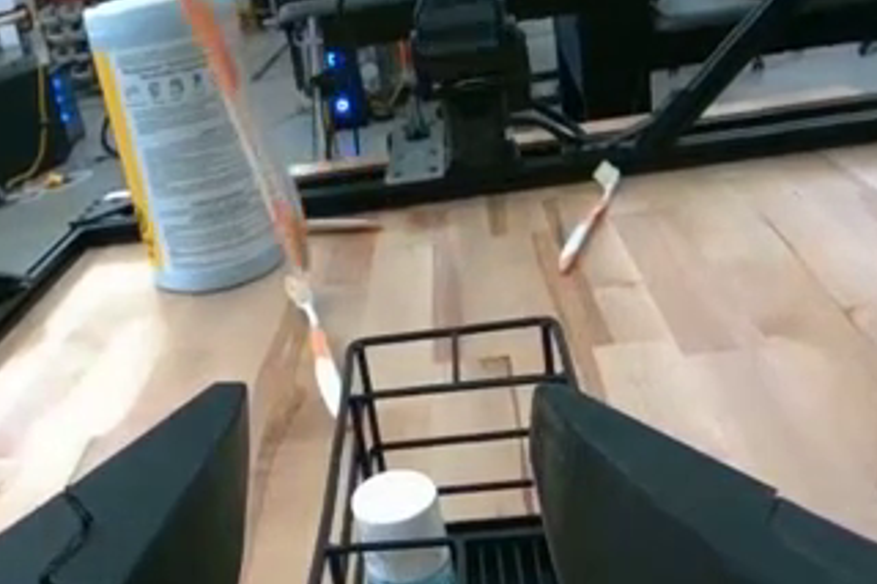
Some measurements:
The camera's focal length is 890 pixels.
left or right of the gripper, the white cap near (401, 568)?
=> right
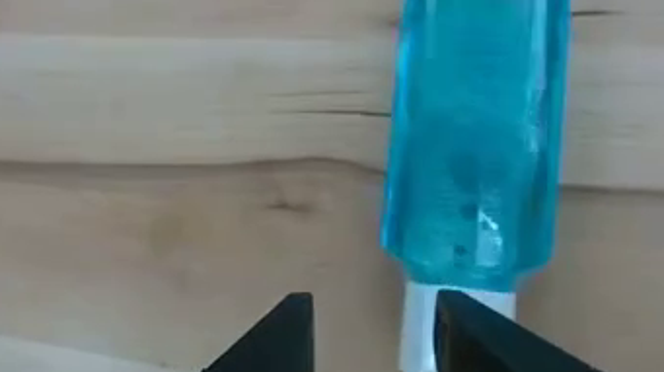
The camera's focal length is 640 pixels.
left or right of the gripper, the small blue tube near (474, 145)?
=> right
